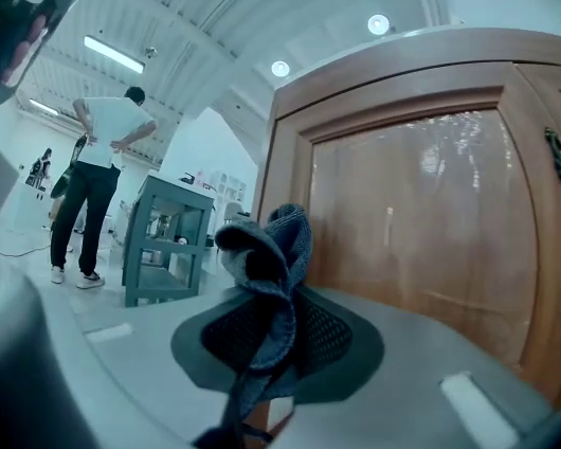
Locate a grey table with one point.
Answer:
(166, 237)

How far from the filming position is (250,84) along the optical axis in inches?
187.05

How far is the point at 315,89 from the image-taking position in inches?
5.93

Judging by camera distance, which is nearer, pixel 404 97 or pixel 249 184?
pixel 404 97

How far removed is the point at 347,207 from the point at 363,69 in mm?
156

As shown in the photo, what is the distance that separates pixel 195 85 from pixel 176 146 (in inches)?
46.67

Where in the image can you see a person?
(103, 179)

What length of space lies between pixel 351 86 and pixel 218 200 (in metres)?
4.03

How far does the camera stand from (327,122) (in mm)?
137

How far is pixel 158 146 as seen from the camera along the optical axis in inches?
144.61

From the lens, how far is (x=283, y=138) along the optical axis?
0.17m

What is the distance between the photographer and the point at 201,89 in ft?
6.80

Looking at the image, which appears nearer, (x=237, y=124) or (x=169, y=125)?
(x=169, y=125)

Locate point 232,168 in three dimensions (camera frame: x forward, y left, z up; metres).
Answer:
(4.203, 1.358, 1.538)

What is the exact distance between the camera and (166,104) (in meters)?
2.35

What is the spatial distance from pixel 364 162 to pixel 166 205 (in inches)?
39.87

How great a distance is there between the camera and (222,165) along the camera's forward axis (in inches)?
154.15

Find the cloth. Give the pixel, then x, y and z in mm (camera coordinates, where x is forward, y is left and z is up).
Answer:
[268,247], at (84, 6, -12)

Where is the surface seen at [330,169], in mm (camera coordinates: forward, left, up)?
(139, -47, 50)

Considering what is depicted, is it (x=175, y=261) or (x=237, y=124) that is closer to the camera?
(x=175, y=261)
